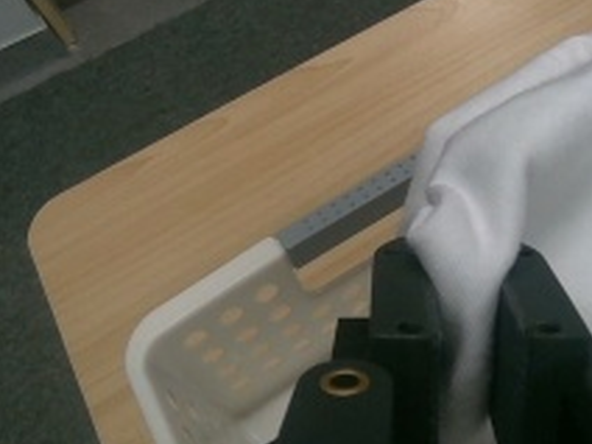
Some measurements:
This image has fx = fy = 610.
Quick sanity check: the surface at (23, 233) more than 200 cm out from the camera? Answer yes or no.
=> no
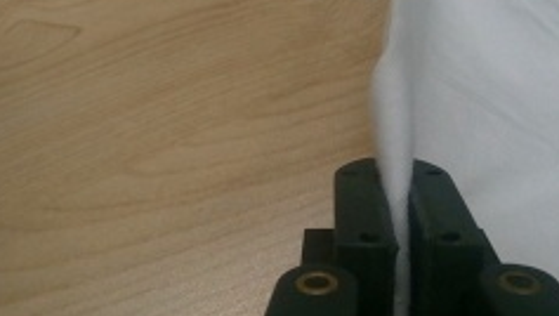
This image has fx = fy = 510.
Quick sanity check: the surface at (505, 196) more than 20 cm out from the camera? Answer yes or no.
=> no
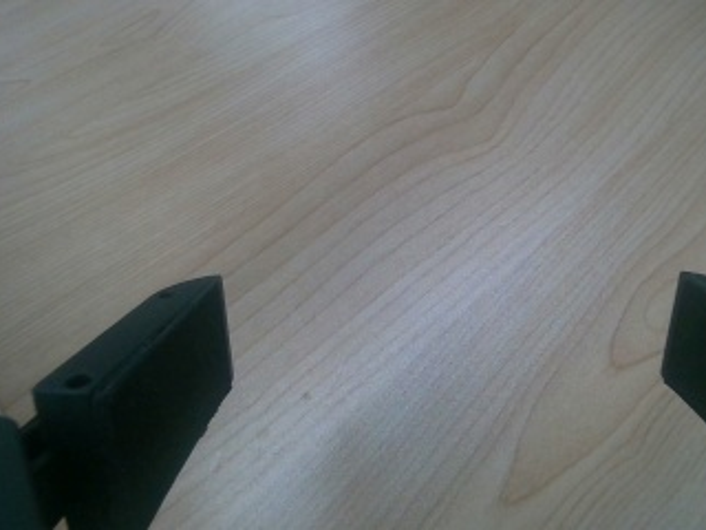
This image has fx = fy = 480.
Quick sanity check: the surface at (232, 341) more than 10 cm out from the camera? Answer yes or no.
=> yes
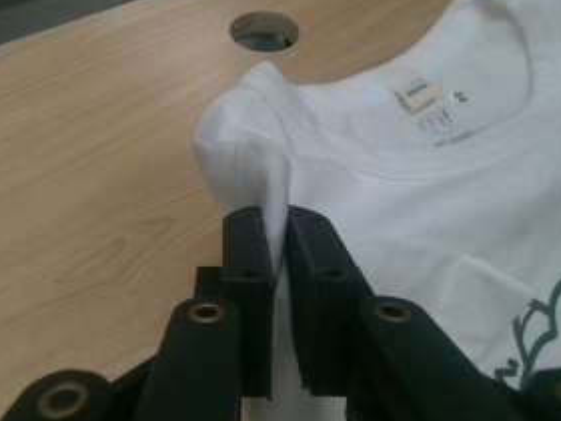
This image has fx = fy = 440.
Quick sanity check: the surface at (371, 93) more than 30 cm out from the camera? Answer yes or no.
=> no
